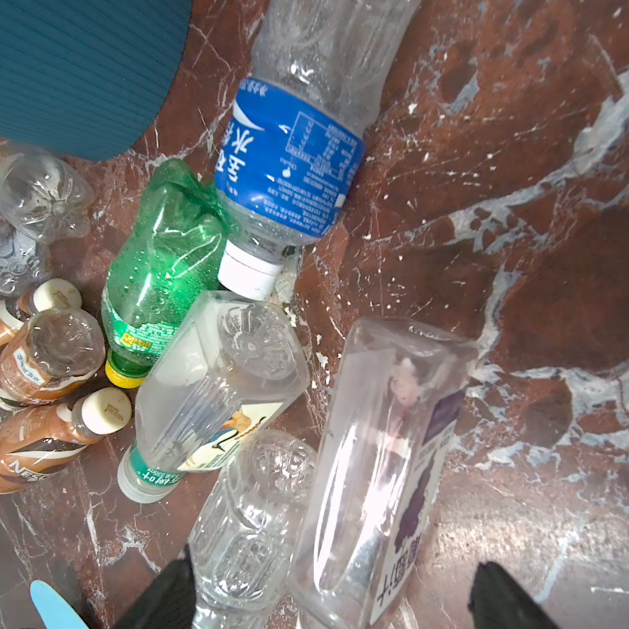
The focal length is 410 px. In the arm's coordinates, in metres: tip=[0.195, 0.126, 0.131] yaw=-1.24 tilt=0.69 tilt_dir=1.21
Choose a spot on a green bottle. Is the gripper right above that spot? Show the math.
Green bottle: at (165, 267)
Spot straight below the gripper: (427, 478)
Gap right in the image ≈ -0.140 m
Gap up in the image ≈ 0.086 m
Image right, in the arm's axes = (cos(yaw), sin(yaw)) = (cos(-1.24), sin(-1.24)) = (0.325, -0.946)
Image up, in the arm's axes = (-sin(yaw), cos(yaw)) = (0.946, 0.325)
Move = gap right × image right + gap up × image up = -0.140 × (0.325, -0.946) + 0.086 × (0.946, 0.325) = (0.036, 0.160) m
New position = tip + move = (0.195, 0.126) + (0.036, 0.160) = (0.231, 0.286) m
Length of the move = √(0.036² + 0.160²) = 0.164 m
Lined up (within 0.02 m)? 0.164 ≥ 0.02, so no
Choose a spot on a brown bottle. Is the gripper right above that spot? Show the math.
Brown bottle: at (26, 448)
Spot straight below the gripper: (427, 478)
Gap right in the image ≈ -0.323 m
Gap up in the image ≈ -0.034 m, after correcting for the viewing angle (in raw pixels, the point is above the landing spot)
Image right, in the arm's axes = (cos(yaw), sin(yaw)) = (cos(-1.24), sin(-1.24)) = (0.325, -0.946)
Image up, in the arm's axes = (-sin(yaw), cos(yaw)) = (0.946, 0.325)
Move = gap right × image right + gap up × image up = -0.323 × (0.325, -0.946) + (-0.034) × (0.946, 0.325) = (-0.137, 0.295) m
New position = tip + move = (0.195, 0.126) + (-0.137, 0.295) = (0.058, 0.421) m
Length of the move = √((-0.137)² + 0.295²) = 0.325 m
Lined up (within 0.02 m)? 0.325 ≥ 0.02, so no
